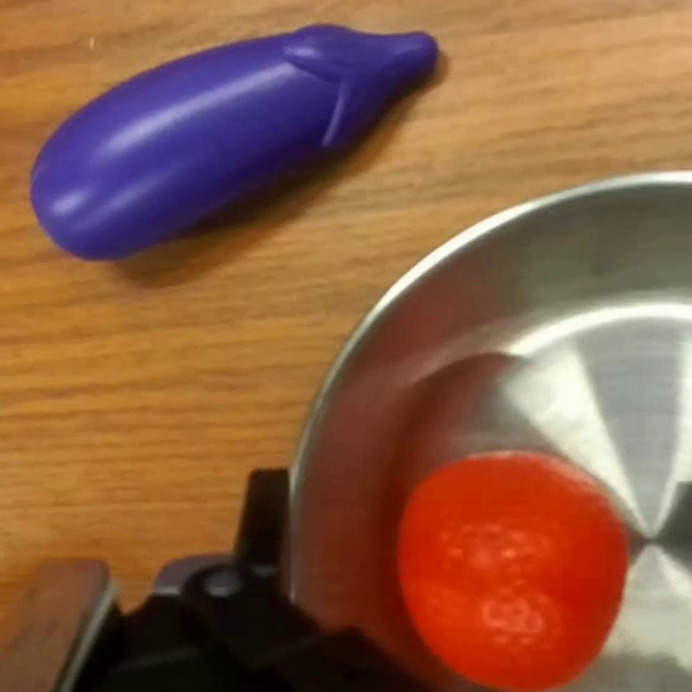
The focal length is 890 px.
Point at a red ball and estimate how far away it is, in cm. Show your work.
Position in the image: (510, 525)
Endpoints: (512, 453), (512, 691)
Size in the image = 691 - 453 = 238 px
Physical size: about 4.5 cm
Distance = focal length * physical size / size in the image = 890 * 4.5 / 238 = 16.8 cm
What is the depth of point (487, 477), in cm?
17.2
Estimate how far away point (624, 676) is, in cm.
18.7
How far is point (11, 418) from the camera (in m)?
0.228
